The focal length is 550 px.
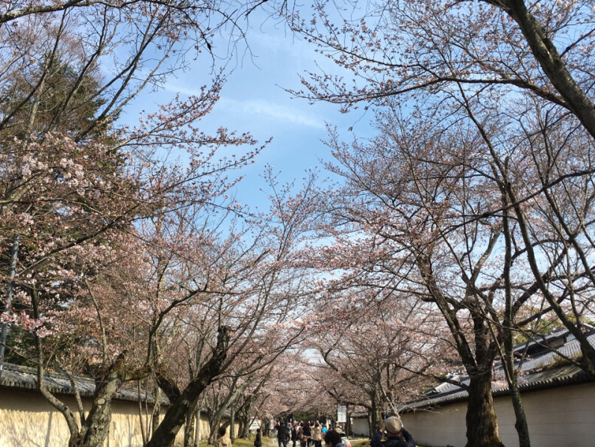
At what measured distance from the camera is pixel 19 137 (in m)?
8.09

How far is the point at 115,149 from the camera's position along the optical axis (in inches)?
309

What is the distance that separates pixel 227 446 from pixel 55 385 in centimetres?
496

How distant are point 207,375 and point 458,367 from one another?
1118 cm

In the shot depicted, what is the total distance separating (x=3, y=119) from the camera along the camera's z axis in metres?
8.60

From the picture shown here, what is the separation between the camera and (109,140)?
8.50m

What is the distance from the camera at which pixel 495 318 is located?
41.4 feet

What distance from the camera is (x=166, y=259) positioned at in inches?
507

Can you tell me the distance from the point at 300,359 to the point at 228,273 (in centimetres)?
1947

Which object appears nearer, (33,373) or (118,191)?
(118,191)

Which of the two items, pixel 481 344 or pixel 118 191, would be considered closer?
pixel 118 191

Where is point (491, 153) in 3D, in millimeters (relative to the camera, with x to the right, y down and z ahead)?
(3444, -1242, 9868)

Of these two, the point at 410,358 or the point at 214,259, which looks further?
the point at 410,358

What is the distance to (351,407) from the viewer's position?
50827 millimetres

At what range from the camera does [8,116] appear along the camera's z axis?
26.1ft

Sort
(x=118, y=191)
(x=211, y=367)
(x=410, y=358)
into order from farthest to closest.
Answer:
(x=410, y=358) > (x=211, y=367) > (x=118, y=191)

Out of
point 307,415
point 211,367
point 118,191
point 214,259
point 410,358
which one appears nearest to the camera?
point 118,191

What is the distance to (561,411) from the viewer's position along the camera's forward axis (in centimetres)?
1441

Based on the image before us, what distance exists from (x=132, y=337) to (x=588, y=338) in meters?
15.1

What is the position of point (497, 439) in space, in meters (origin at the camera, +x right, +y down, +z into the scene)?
(5.06, 5.48, 14.22)

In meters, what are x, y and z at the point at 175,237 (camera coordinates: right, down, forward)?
(-3.14, 0.35, 14.00)

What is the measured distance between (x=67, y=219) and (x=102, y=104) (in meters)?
4.05

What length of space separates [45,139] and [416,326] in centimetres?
1551
